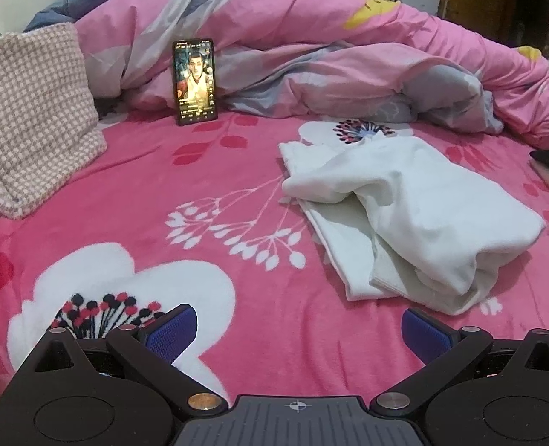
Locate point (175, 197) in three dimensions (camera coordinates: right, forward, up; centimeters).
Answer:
(-11.5, 35.8, 3.0)

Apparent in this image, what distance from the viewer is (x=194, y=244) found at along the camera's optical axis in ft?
0.966

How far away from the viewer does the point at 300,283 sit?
267mm

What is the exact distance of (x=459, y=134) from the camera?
1.960ft

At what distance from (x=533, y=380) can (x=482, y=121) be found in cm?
66.9

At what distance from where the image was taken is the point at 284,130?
535mm

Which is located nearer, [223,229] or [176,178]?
[223,229]

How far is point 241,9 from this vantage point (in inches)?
18.69

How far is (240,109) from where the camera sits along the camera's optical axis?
1.885 feet

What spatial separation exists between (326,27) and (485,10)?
2324 millimetres

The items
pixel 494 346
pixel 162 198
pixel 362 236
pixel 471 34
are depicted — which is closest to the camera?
pixel 494 346

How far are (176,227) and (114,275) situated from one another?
8.3 centimetres

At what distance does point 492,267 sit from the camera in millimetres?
253

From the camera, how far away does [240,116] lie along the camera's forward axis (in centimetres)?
56.7

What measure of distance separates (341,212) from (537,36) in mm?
2513

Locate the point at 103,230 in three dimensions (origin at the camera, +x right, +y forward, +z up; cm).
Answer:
(-18.0, 30.1, -0.6)

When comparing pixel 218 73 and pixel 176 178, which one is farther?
pixel 218 73

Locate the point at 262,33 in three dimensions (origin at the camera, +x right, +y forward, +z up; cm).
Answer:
(-2.8, 50.9, 34.4)

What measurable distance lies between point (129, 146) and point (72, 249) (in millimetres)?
235

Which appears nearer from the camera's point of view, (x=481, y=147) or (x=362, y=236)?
(x=362, y=236)

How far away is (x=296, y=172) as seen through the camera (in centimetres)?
38.2

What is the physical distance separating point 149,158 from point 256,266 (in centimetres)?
26.0

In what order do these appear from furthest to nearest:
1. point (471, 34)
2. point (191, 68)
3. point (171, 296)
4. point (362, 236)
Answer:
point (471, 34) > point (191, 68) > point (362, 236) > point (171, 296)
